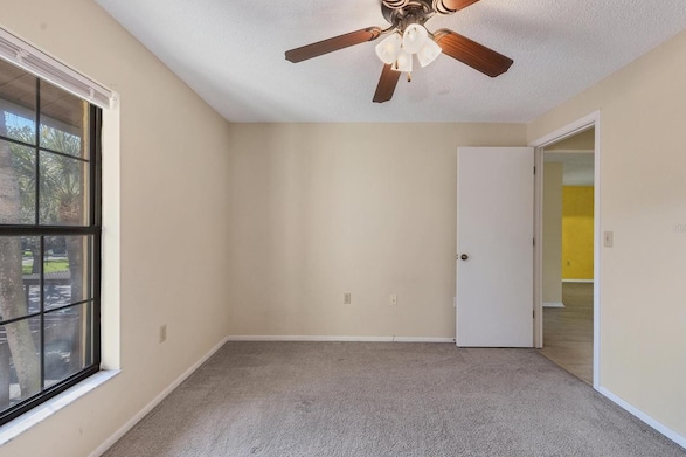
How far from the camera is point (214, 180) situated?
9.67 ft

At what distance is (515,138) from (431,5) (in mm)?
2475

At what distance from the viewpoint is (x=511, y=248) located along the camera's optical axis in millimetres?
3085

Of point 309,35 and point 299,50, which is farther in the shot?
point 309,35

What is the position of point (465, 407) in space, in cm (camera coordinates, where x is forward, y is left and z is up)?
(206, -84, -123)

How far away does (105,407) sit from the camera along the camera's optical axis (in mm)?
1621

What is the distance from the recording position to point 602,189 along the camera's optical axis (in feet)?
7.35

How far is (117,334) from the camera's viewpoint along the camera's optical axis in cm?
172

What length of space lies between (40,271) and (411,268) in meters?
2.88

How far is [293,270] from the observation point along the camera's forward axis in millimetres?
3297

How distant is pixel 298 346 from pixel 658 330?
278 centimetres

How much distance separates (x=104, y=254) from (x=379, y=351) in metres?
2.41

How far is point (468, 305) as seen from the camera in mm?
3097

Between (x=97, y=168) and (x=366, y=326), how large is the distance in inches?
106

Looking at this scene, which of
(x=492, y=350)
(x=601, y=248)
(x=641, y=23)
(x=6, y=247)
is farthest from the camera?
(x=492, y=350)

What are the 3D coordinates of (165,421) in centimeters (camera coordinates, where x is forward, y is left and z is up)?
(187, 112, -121)

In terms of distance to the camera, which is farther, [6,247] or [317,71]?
[317,71]

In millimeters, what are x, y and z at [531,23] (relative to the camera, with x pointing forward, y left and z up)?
(1631, -1026, 1115)

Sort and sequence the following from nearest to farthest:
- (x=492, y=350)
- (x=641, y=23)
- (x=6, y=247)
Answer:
(x=6, y=247) < (x=641, y=23) < (x=492, y=350)

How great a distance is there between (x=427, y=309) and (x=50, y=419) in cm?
295

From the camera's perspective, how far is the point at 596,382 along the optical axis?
2.28 metres

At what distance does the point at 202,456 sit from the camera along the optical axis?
1595mm

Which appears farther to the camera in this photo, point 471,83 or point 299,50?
point 471,83
